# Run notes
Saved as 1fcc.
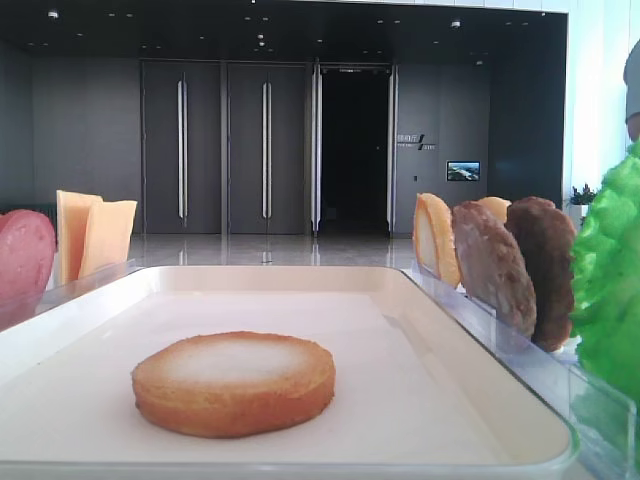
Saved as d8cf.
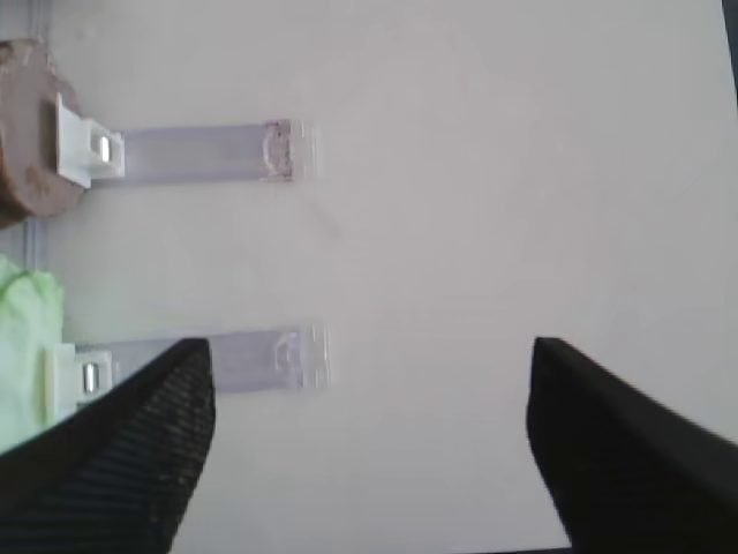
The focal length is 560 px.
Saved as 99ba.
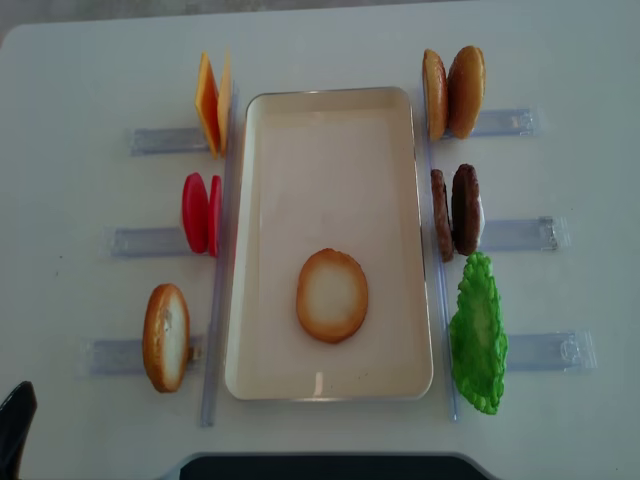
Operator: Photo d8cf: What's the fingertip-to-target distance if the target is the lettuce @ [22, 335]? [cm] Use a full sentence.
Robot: The gap from the gripper tips to the lettuce @ [22, 335] is around 21.2 cm.
